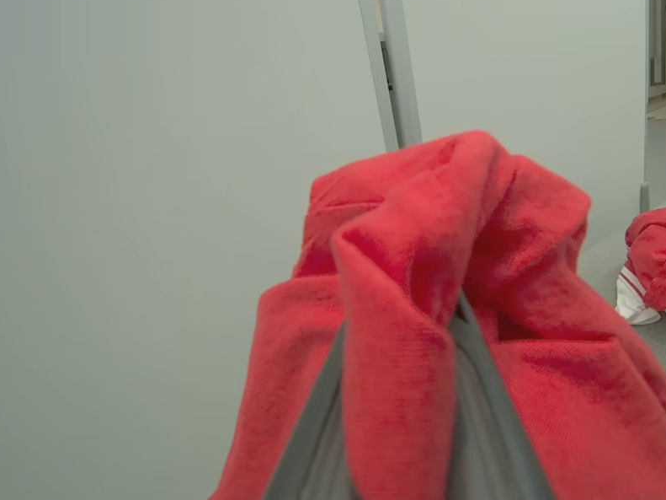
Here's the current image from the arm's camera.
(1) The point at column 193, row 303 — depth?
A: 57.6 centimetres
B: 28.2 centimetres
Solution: A
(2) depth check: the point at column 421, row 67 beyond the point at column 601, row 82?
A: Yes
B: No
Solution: B
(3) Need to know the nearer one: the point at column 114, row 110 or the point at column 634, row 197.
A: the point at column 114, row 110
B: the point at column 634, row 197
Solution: A
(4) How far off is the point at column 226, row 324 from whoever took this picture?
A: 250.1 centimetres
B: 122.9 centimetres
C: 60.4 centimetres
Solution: C
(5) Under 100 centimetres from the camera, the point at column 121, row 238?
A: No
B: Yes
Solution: B
